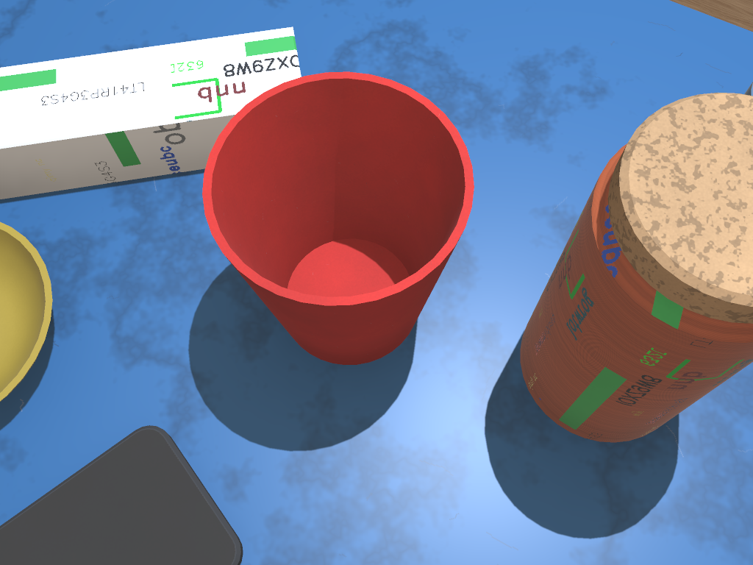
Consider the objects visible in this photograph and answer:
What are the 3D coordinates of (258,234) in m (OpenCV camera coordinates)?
(-0.048, -0.019, 0.306)

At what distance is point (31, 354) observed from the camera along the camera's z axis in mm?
317

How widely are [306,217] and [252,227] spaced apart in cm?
4.1

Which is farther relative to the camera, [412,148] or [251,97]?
[251,97]

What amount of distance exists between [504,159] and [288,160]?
0.422 feet

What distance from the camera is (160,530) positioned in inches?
11.90

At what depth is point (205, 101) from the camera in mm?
347

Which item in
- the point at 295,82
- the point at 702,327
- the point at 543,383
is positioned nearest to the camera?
the point at 702,327

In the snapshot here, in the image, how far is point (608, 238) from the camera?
0.700 feet

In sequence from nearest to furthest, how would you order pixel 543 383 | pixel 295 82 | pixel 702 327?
pixel 702 327, pixel 295 82, pixel 543 383

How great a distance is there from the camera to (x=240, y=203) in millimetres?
285

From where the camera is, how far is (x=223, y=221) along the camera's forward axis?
0.860 feet

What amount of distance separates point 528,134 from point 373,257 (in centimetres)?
10.7

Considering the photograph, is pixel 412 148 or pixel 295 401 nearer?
pixel 412 148

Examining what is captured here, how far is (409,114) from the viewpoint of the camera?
0.911 feet

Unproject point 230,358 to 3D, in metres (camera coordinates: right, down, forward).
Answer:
(-0.065, 0.034, 0.340)

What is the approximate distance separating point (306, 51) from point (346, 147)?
0.425ft

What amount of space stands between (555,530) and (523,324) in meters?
0.090

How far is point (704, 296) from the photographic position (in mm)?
191

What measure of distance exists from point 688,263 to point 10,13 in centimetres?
39.3

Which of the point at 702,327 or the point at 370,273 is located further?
the point at 370,273

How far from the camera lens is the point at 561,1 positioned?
0.424m

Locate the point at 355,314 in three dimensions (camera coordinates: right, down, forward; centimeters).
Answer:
(-0.7, 1.1, 25.1)
